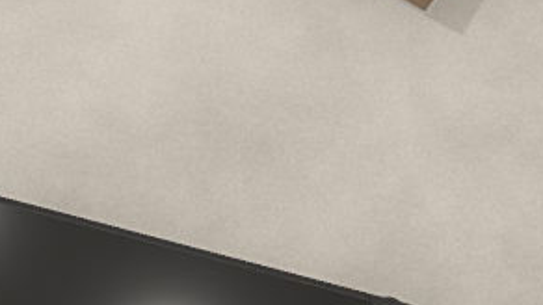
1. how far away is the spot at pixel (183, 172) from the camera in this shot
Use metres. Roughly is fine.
I'd estimate 0.18 m.
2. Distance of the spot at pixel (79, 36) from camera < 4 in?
no
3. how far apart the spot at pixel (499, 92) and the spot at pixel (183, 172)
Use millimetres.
Roughly 79 mm.
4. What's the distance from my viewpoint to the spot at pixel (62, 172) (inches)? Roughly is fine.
About 7 in from the camera.
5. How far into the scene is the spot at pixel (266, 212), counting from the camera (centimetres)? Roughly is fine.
18 cm from the camera.
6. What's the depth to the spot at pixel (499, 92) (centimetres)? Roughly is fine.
It's roughly 21 cm from the lens.
